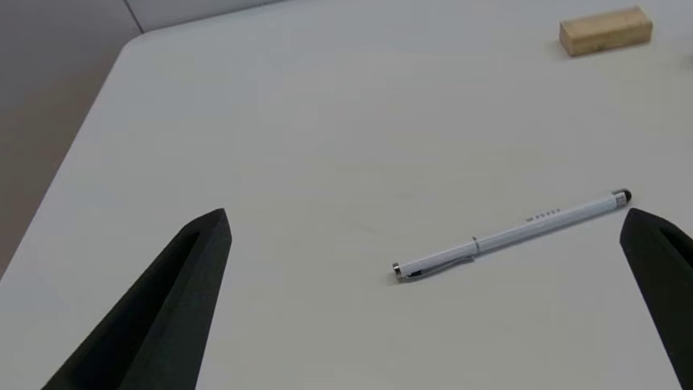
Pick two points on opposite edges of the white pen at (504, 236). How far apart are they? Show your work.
Real size ≈ 13.9 cm
Edge pixels: (395, 274), (630, 194)
Apparent size = √((630 - 395)² + (274 - 194)²) = 248 px
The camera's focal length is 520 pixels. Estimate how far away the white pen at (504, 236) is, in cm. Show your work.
Distance = focal length × real size / apparent size = 520 × 13.9 / 248 = 29.1 cm
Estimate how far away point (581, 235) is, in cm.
28.5
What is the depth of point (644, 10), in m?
0.42
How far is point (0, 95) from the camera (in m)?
0.61
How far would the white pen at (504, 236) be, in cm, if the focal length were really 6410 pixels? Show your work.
Distance = focal length × real size / apparent size = 6410 × 13.9 / 248 = 359.3 cm
